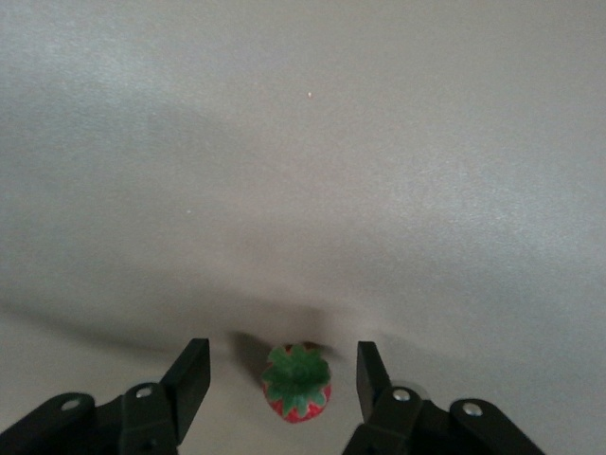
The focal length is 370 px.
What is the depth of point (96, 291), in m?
0.17
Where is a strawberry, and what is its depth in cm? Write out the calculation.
Pixel: (295, 378)
Edges: (291, 345), (302, 421)
Span in the image = sqrt((302 - 291)**2 + (421 - 345)**2) = 77 px
Actual span ~ 3.0 cm
Distance = focal length * actual span / span in the image = 370 * 3.0 / 77 = 14.4 cm
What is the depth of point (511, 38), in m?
0.16
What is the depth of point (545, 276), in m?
0.17
